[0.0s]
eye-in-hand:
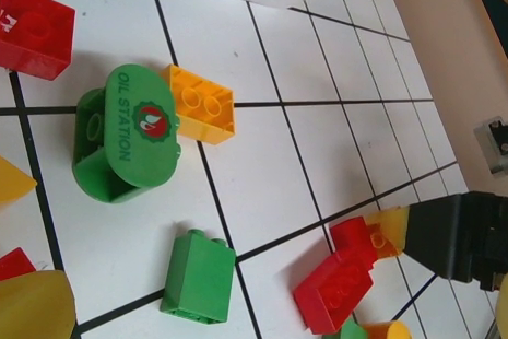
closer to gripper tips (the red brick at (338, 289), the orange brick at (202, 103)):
the orange brick
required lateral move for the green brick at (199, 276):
left
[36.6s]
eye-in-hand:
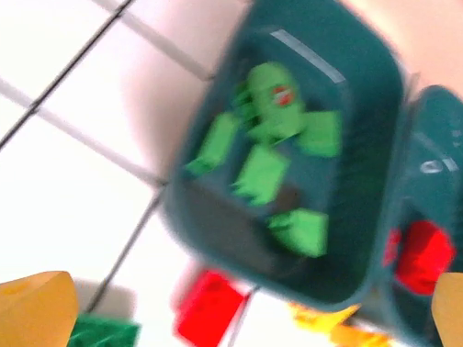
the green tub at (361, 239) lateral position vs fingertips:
right: 0.083 meters
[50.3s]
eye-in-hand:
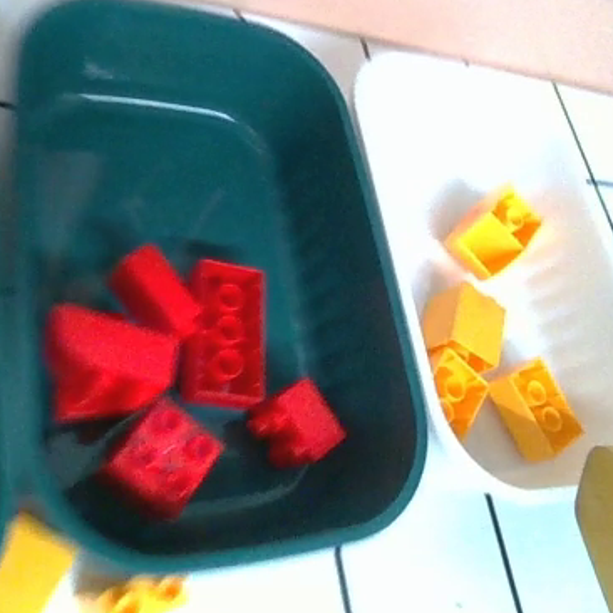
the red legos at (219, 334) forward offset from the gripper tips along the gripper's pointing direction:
0.182 meters
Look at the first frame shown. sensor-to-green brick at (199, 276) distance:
0.219 meters
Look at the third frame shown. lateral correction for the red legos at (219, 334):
left: 0.013 meters
